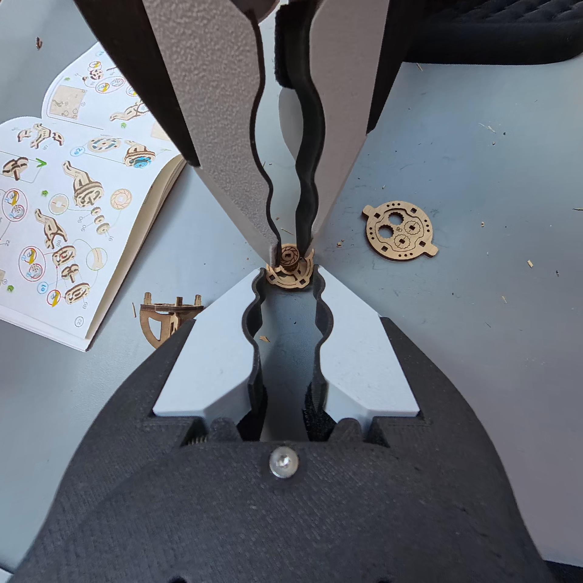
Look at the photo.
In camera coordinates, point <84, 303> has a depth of 15.2 cm.
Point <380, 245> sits 15.5 cm from the camera.
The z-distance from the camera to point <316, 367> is 7.6 cm.
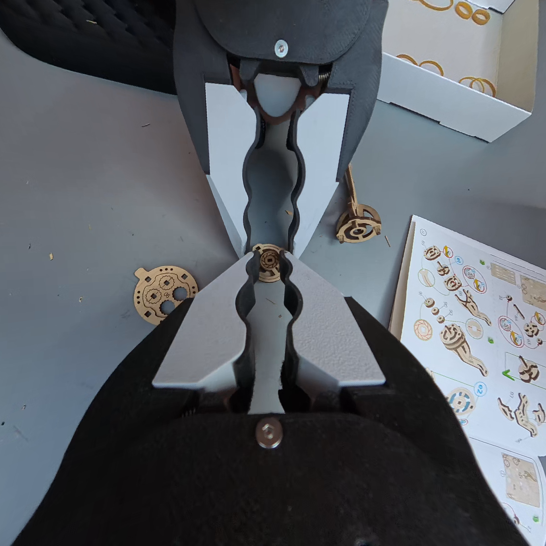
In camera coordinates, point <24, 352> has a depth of 14.0 cm.
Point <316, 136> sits 12.0 cm from the camera.
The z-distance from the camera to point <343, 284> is 17.9 cm.
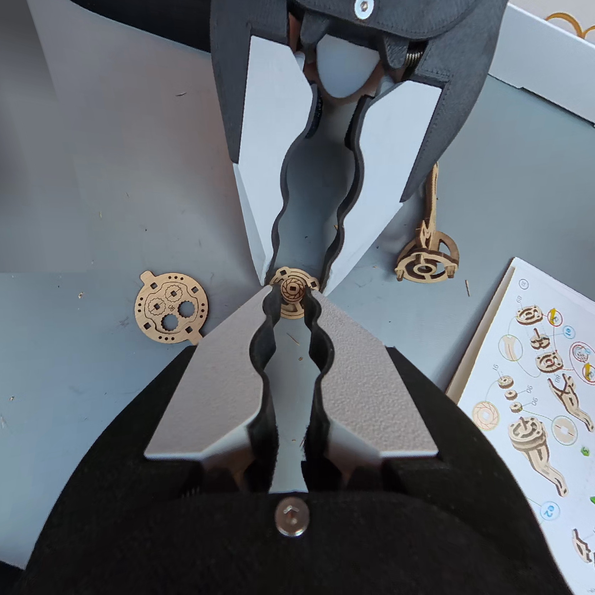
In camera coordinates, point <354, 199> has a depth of 13.0 cm.
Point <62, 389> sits 15.9 cm from the camera.
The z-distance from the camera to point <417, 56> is 10.9 cm.
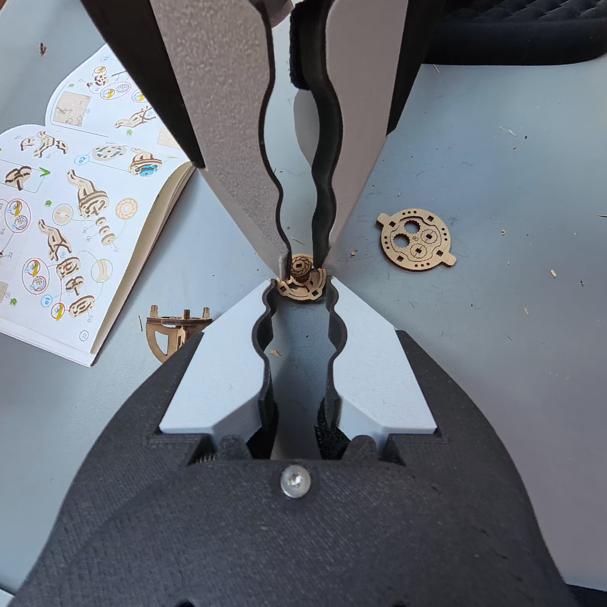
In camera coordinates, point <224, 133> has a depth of 7.6 cm.
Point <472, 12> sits 18.3 cm from the camera.
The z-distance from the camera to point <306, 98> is 10.9 cm.
